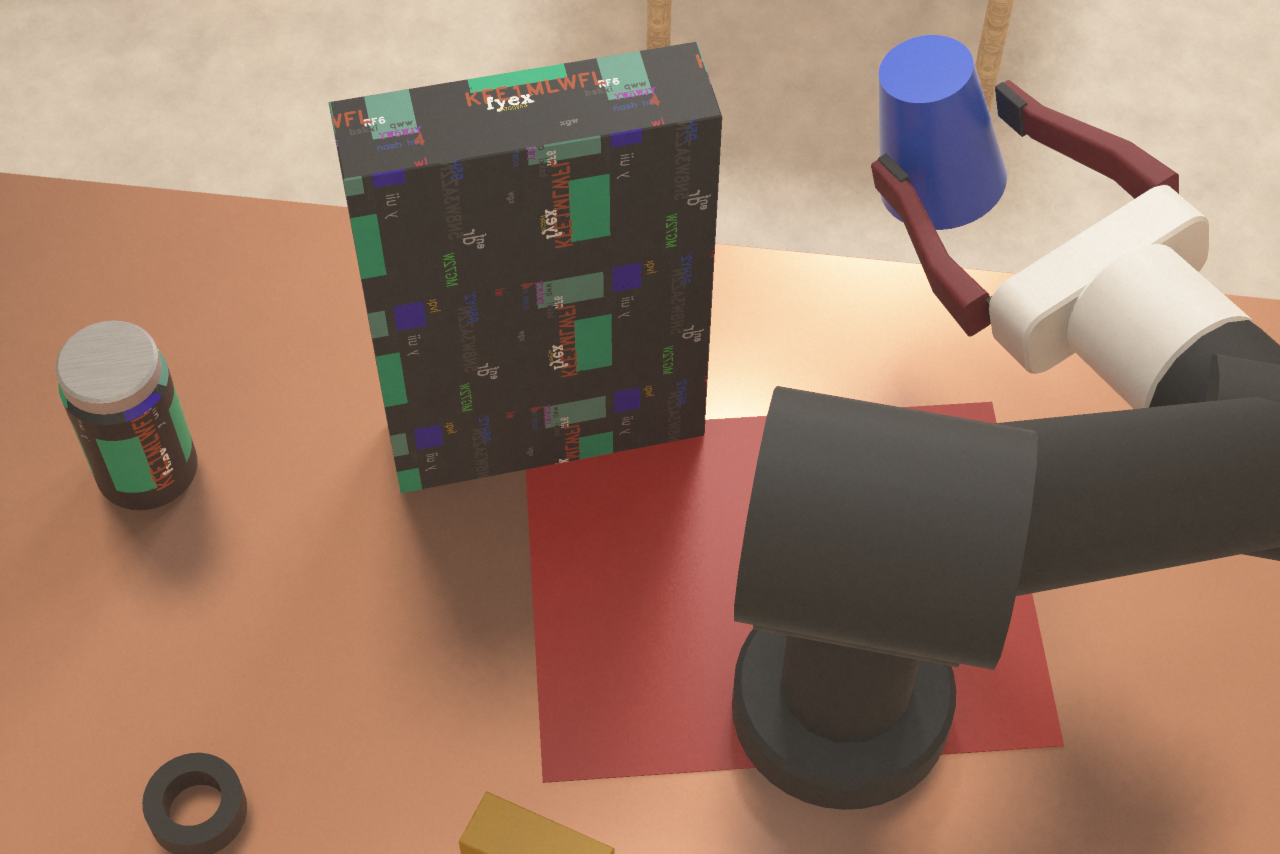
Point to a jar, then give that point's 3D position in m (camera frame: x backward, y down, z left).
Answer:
(126, 415), at (-1.140, -0.007, 0.291)

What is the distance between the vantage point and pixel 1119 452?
0.839 m

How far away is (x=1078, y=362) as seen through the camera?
4.225ft

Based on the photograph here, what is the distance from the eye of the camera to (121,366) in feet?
3.730

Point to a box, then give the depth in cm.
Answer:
(537,259), 107.1 cm

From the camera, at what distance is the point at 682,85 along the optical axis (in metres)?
1.020

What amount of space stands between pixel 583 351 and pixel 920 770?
0.300m

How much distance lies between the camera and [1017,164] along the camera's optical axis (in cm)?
237.2

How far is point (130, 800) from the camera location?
1121 millimetres

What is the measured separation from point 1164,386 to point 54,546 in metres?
0.654

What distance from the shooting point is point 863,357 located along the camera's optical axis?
1.289 m

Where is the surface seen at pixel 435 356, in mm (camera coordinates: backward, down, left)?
(-1122, -39, 114)

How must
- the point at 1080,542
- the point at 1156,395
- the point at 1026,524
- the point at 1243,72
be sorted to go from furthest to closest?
the point at 1243,72 → the point at 1156,395 → the point at 1080,542 → the point at 1026,524

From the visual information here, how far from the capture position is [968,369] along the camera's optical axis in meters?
1.284

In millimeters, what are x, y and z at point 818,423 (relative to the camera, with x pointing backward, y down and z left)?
(-762, -1, -68)

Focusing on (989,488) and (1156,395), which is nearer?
(989,488)

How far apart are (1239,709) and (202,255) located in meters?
0.713

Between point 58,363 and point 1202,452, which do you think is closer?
point 1202,452

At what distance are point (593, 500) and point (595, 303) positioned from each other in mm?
161
